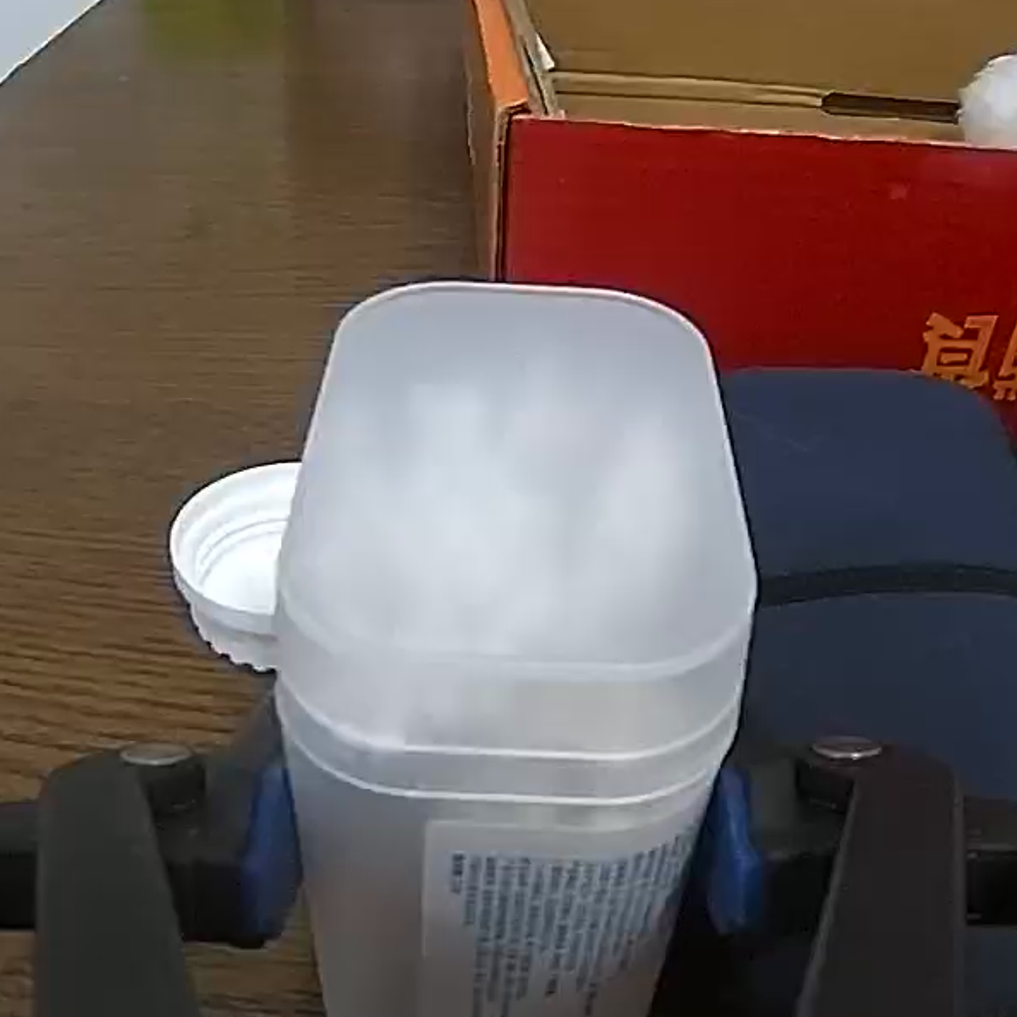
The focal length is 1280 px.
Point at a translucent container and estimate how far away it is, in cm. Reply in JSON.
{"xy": [518, 559], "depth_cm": 10.5}
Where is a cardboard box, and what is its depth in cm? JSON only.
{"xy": [738, 64], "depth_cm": 45.5}
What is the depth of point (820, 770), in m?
0.10
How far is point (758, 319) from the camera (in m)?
0.25
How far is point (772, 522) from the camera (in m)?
0.20
